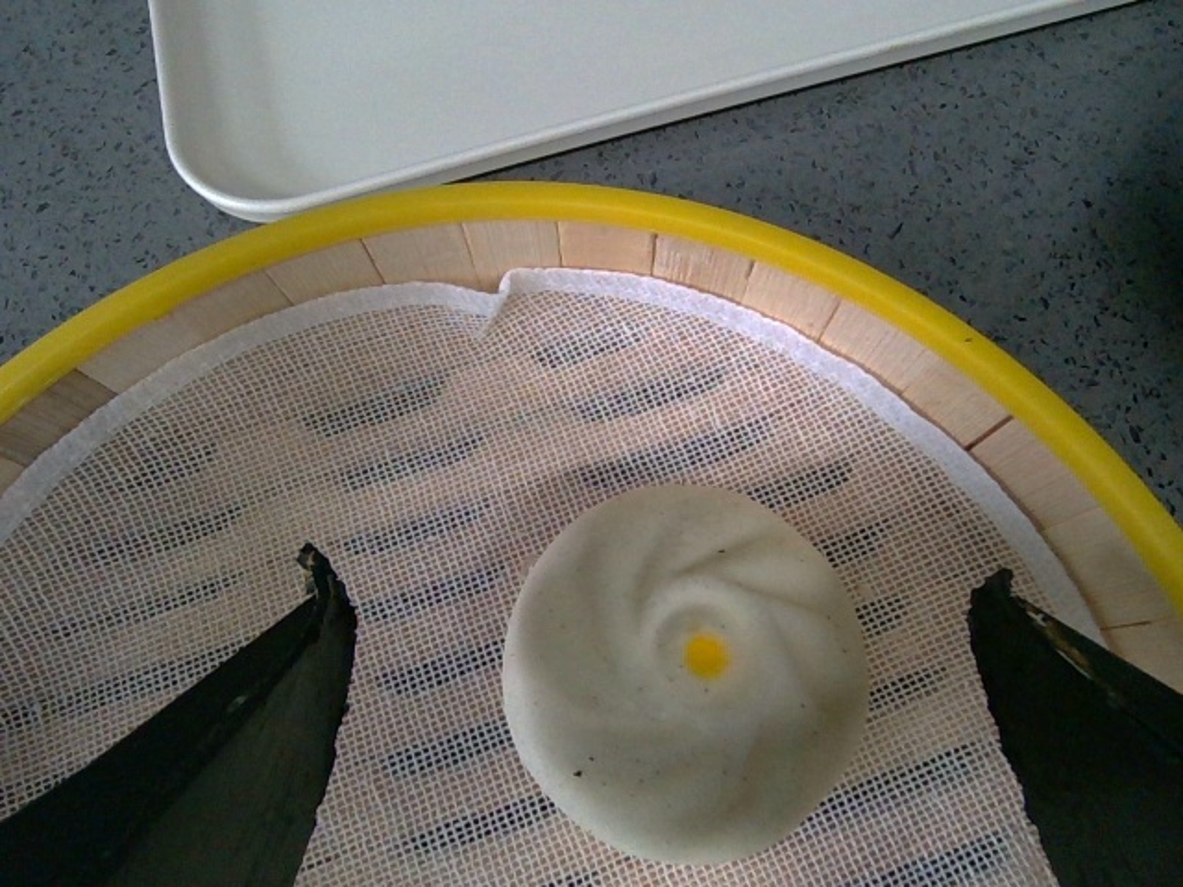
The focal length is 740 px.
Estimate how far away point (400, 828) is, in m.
0.12
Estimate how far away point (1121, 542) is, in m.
0.11
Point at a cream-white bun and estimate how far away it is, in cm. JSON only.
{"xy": [684, 679], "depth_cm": 9.9}
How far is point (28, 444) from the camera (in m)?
0.12
